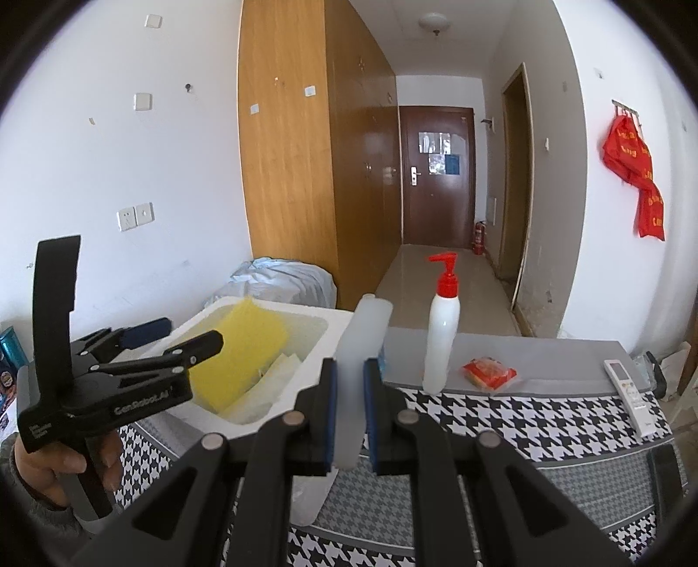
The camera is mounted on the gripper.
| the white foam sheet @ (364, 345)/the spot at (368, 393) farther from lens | the white foam sheet @ (364, 345) |
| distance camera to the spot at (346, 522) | 19.7cm |
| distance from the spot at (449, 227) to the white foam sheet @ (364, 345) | 376.0cm |
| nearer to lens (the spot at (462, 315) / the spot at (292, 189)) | the spot at (292, 189) |
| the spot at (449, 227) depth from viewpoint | 347.5cm |
